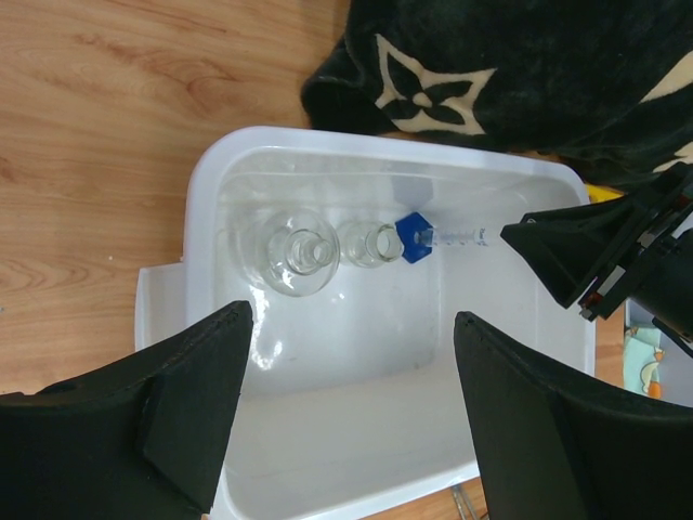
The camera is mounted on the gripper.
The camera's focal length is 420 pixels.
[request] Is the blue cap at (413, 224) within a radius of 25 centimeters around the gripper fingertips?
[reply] No
